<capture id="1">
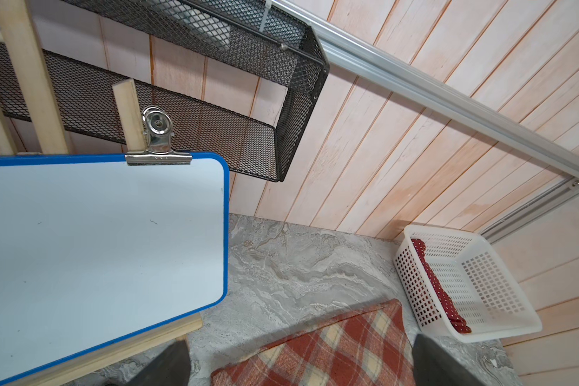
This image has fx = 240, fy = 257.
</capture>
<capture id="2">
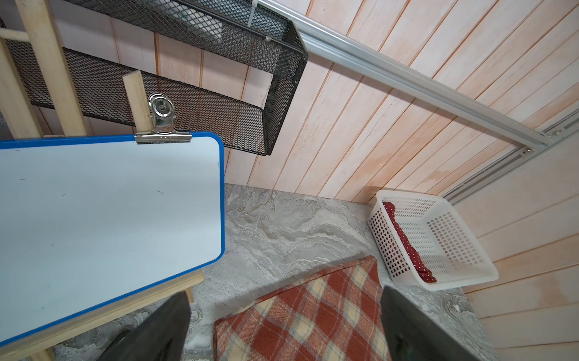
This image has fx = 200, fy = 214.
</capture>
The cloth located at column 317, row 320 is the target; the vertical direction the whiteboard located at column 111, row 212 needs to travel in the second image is down.
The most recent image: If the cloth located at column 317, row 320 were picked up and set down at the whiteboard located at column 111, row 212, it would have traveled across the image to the left.
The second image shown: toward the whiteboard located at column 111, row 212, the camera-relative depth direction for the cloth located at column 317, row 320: closer
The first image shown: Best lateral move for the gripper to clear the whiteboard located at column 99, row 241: right.
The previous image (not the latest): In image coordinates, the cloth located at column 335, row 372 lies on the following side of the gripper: right.
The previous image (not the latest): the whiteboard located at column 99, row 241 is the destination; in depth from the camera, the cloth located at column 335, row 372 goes closer
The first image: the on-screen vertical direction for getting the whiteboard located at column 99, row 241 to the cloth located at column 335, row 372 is down
